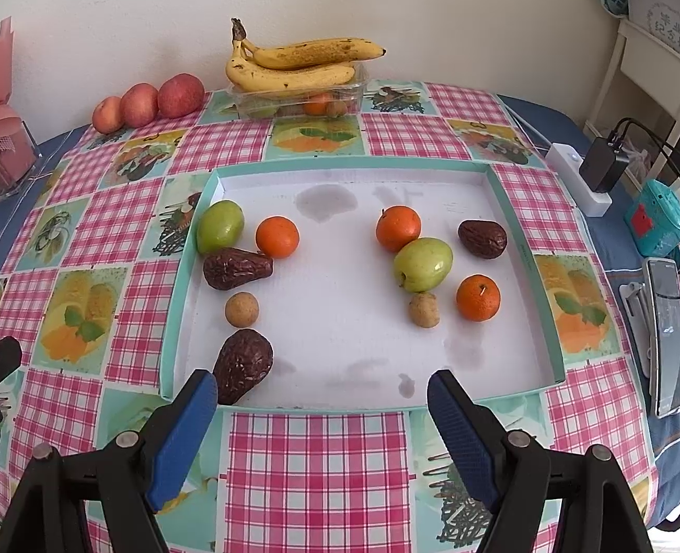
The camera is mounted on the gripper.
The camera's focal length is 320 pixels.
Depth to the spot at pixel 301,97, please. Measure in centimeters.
36.1 centimeters or so.
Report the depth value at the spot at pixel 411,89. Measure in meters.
Roughly 0.456 meters.
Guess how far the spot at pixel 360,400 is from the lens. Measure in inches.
Roughly 8.3 inches.
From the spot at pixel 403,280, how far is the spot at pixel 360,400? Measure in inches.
Best guess: 3.7 inches.
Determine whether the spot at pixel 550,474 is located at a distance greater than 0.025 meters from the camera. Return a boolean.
True
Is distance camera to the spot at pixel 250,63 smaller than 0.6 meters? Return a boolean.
True
